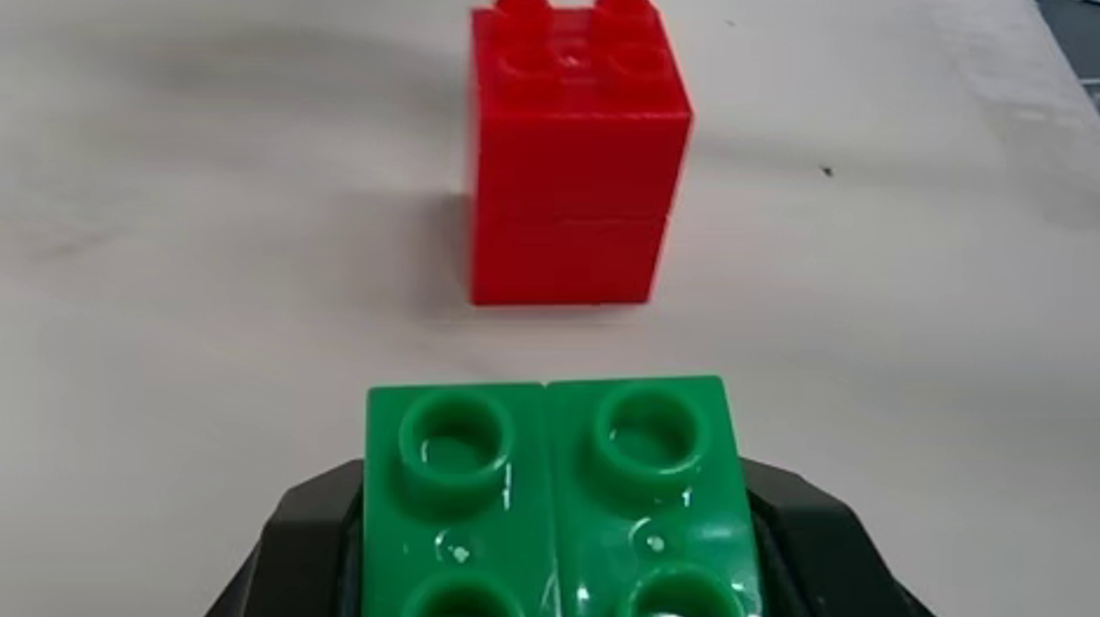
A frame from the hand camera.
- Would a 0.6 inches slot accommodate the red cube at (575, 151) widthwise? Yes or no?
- no
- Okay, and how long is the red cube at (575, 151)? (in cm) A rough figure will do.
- 5 centimeters
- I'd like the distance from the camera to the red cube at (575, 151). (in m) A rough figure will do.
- 0.13 meters
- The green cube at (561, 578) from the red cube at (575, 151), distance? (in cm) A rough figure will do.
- 8 centimeters
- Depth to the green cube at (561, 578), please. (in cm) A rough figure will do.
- 7 centimeters
